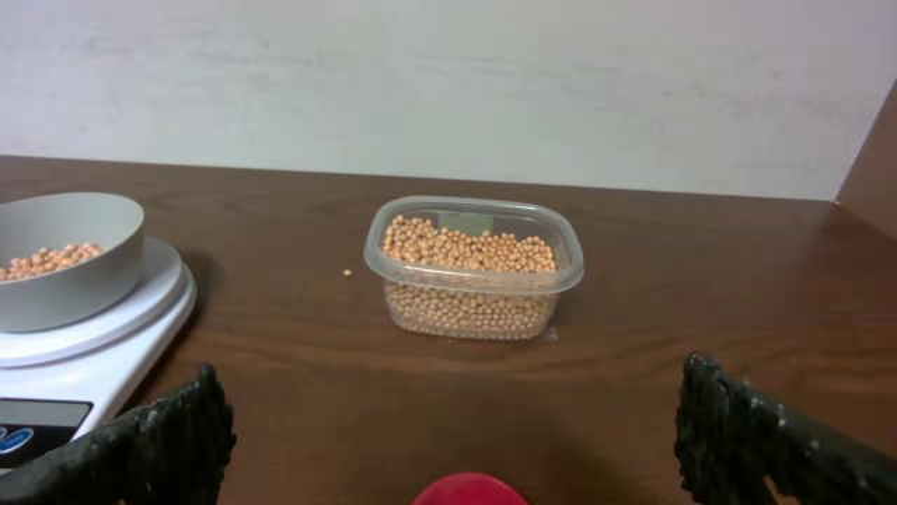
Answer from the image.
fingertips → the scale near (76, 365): 0.296 m.
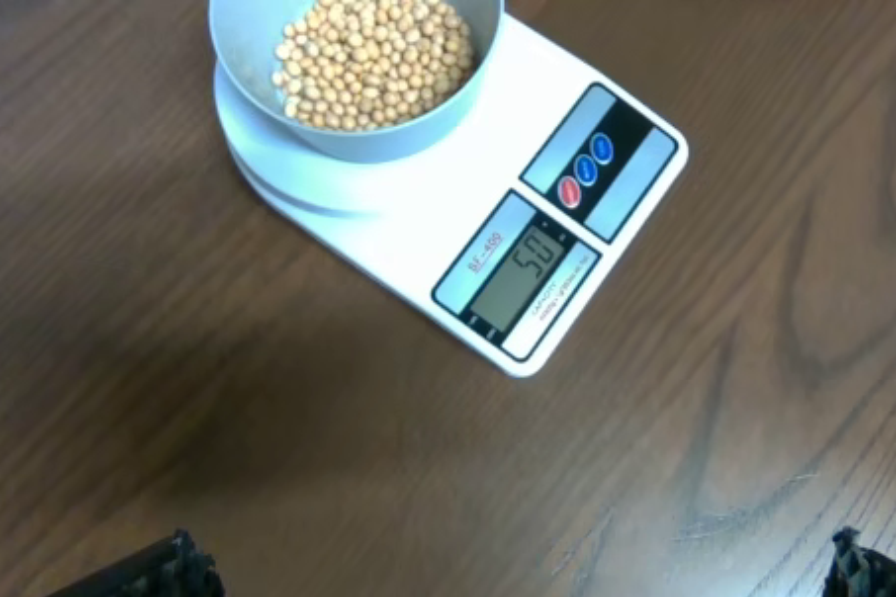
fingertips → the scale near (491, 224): 0.233 m.
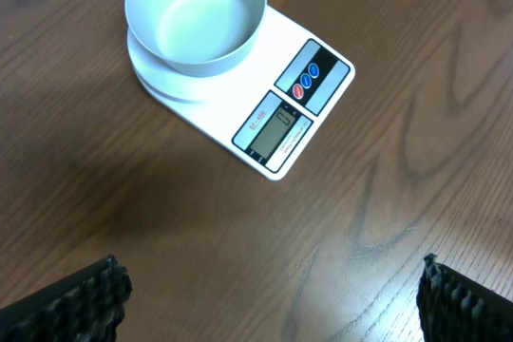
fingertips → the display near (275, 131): 0.223 m.
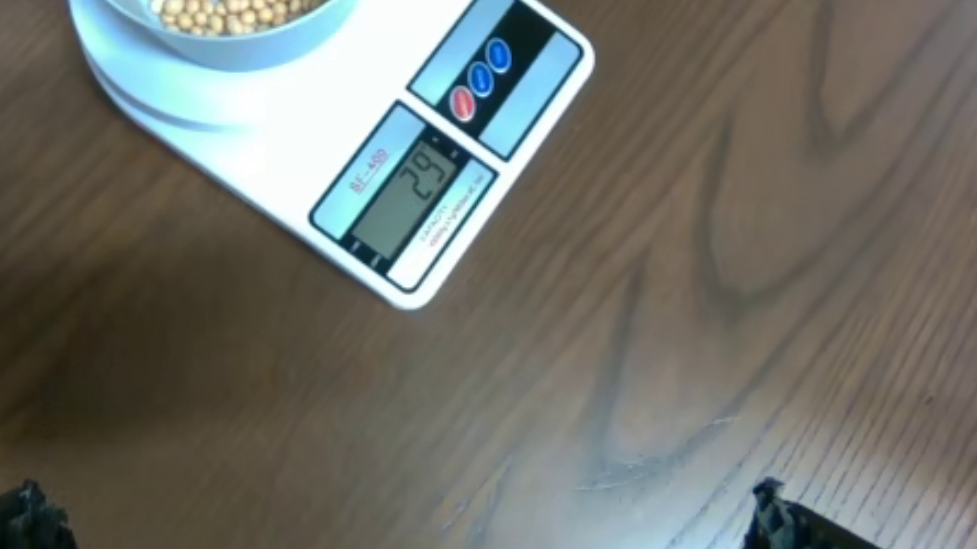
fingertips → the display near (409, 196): 0.223 m.
